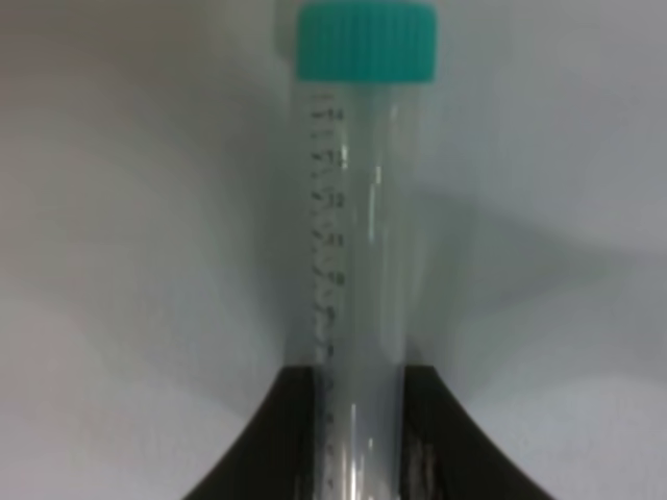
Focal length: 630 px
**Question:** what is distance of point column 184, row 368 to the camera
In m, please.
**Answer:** 0.139 meters.

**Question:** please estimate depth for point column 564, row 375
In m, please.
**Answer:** 0.136 meters.

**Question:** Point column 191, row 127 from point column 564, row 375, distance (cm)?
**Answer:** 9.4 centimeters.

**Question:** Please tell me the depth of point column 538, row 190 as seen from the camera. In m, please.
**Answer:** 0.127 meters.

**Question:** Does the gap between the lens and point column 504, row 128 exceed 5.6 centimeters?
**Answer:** Yes.

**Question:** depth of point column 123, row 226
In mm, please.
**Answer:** 132 millimeters.

